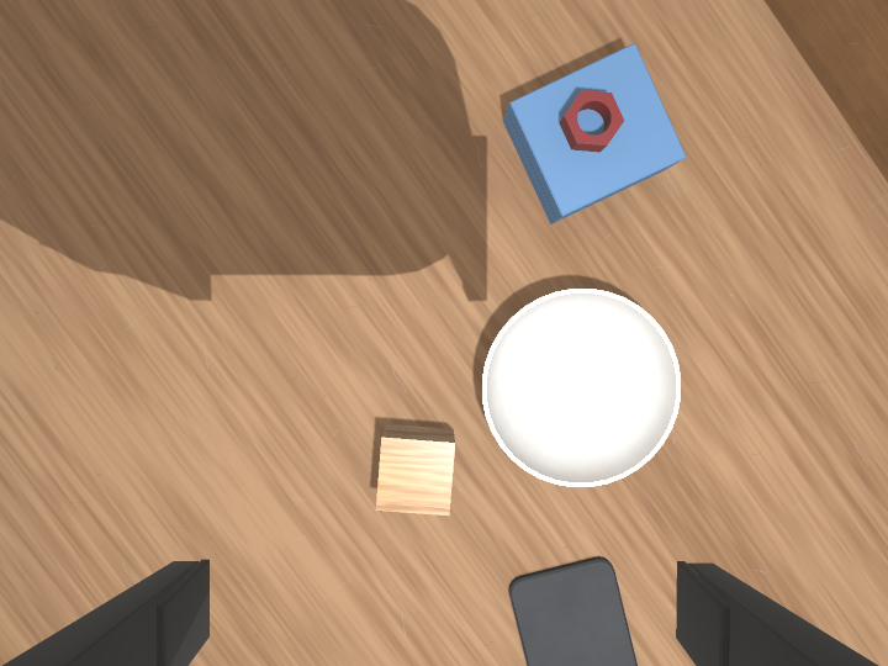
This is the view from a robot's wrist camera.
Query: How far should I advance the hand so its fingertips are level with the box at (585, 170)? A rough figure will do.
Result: ~28 cm
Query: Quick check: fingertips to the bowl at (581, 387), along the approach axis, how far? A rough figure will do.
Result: ~33 cm
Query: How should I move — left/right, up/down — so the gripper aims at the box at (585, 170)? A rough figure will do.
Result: 9 cm to the right, 15 cm up
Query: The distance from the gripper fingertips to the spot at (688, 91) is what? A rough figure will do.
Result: ~43 cm
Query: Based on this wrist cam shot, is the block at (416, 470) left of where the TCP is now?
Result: Yep
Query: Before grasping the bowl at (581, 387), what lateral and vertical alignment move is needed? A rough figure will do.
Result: 10 cm to the right, 1 cm up
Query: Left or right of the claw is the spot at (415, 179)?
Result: Left
